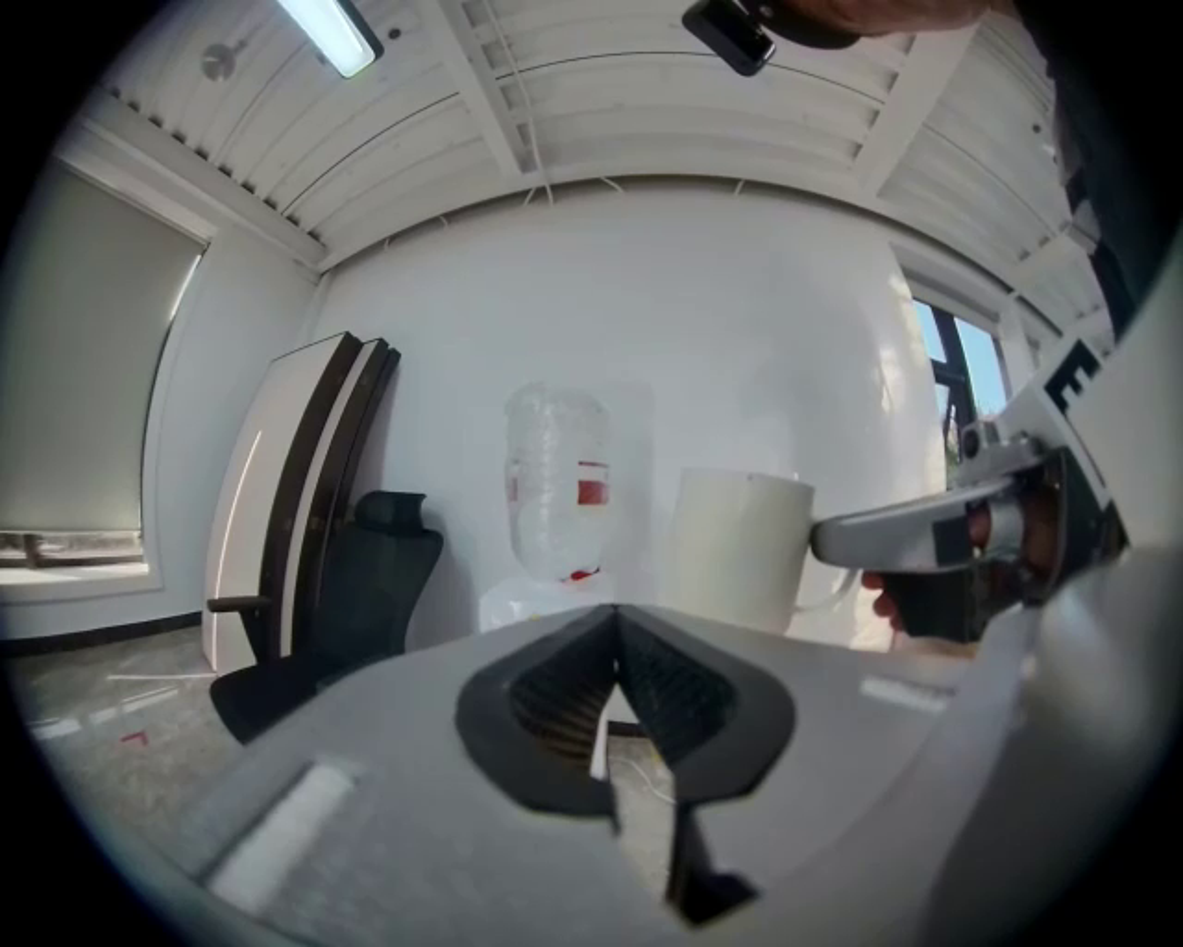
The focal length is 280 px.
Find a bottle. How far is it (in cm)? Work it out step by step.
Pixel: (557, 430)
Edge pixels: (557, 389), (557, 579)
Span in the image = 579 - 389 = 190 px
True span ≈ 43.5 cm
Depth = focal length · true span / span in the image = 280 · 43.5 / 190 = 64.1 cm
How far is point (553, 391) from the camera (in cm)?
61.5
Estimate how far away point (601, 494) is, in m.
0.652
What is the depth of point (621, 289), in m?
1.079
